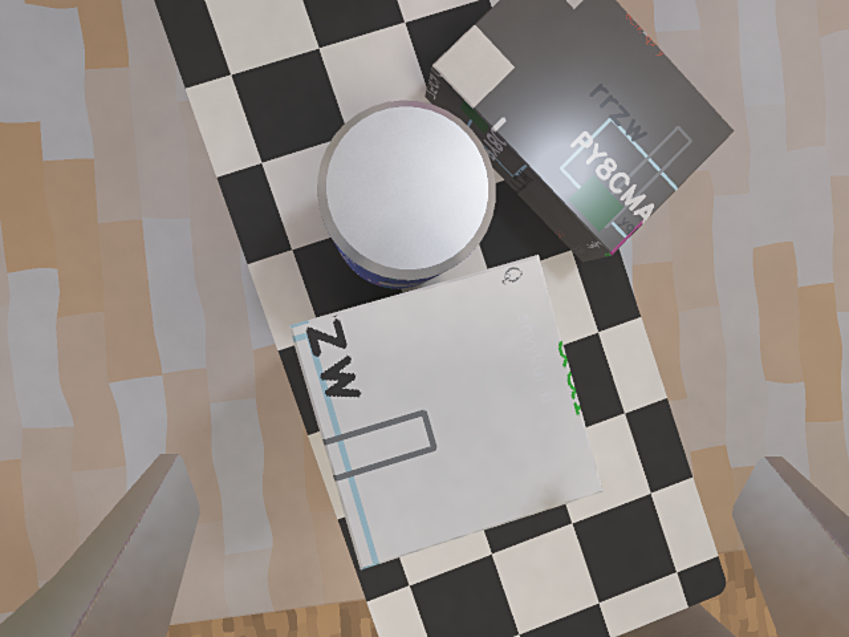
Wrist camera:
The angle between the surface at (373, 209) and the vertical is 90°.
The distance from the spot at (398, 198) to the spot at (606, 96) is 14.8 centimeters.
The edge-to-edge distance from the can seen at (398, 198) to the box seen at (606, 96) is 2.9 centimeters.
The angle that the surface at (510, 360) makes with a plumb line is 90°.
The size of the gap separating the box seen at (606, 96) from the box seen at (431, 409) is 7.1 centimeters.
